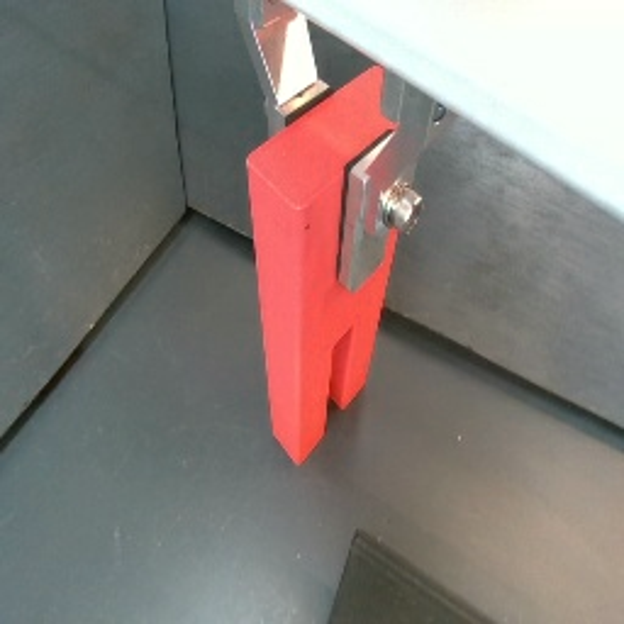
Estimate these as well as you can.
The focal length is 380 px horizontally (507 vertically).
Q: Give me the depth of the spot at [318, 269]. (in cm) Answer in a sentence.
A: The range from the camera to the spot at [318, 269] is 14.4 centimeters.
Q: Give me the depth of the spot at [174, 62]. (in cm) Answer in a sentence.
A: The range from the camera to the spot at [174, 62] is 31.8 centimeters.
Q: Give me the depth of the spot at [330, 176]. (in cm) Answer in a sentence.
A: The range from the camera to the spot at [330, 176] is 12.6 centimeters.
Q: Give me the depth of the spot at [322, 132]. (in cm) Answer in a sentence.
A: The range from the camera to the spot at [322, 132] is 13.7 centimeters.
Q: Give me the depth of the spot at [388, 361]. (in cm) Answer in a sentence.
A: The range from the camera to the spot at [388, 361] is 25.9 centimeters.
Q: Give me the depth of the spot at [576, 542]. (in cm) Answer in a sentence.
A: The range from the camera to the spot at [576, 542] is 20.4 centimeters.
